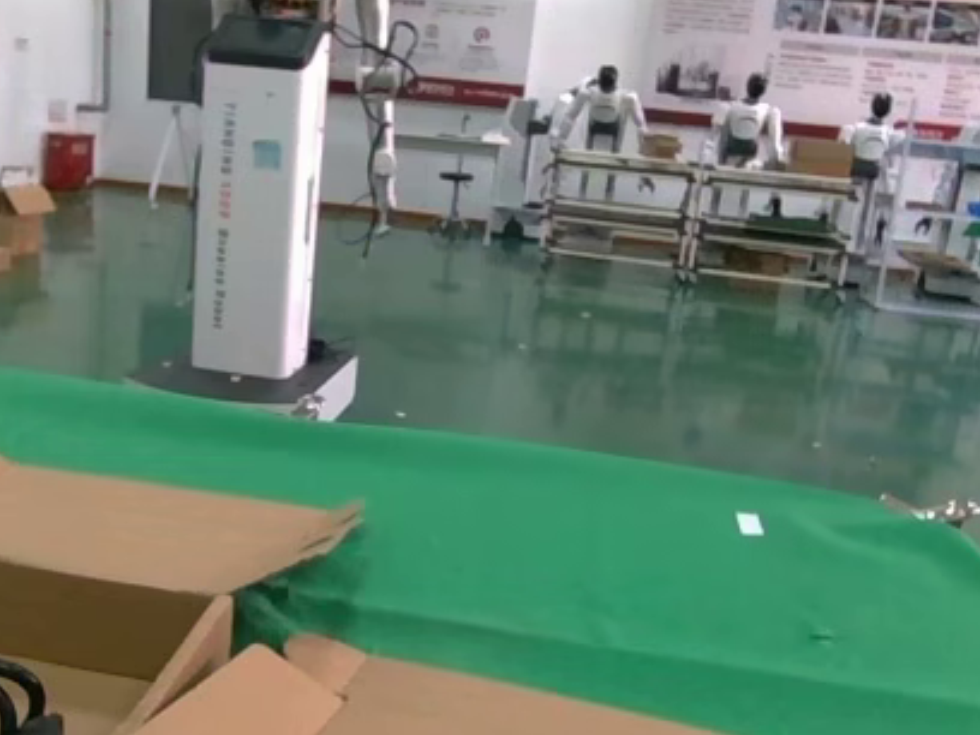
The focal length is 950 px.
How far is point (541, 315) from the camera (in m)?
4.901
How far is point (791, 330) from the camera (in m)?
5.089
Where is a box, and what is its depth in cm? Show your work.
Location: (817, 157)
Opposite edges: (790, 154), (852, 161)
Size in the image = sqrt((852 - 790)^2 + (161 - 154)^2) = 62 px
True size ≈ 38.1 cm
Distance = focal length * true size / size in the image = 950 * 38.1 / 62 = 583.8 cm
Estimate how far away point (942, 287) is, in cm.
598.2
